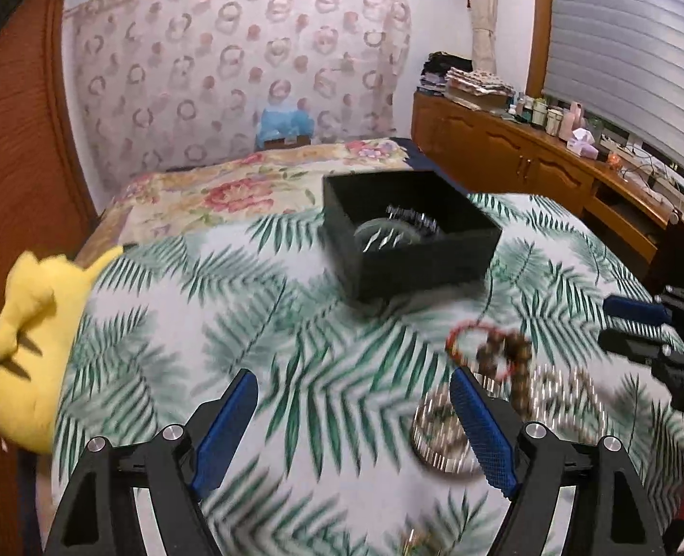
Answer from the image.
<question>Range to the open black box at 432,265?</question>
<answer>223 millimeters.</answer>
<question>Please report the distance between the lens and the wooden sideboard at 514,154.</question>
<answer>1240 millimeters.</answer>
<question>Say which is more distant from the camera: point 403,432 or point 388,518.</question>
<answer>Point 403,432.</answer>
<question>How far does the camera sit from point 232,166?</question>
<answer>1219 millimeters.</answer>
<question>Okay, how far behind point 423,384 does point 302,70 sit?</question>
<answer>1436 millimeters.</answer>
